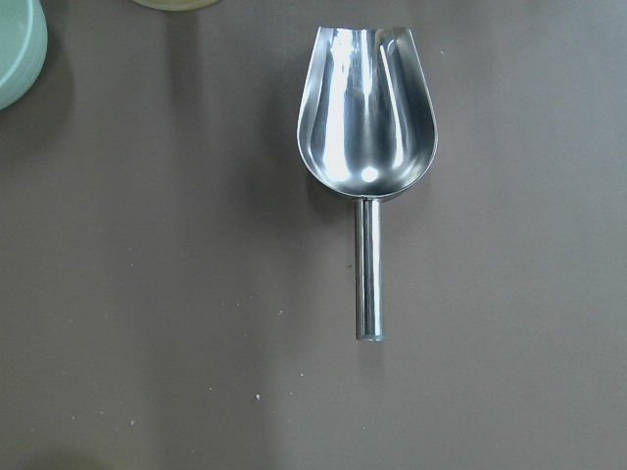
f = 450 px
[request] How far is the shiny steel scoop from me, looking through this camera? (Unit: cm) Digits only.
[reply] 33.6
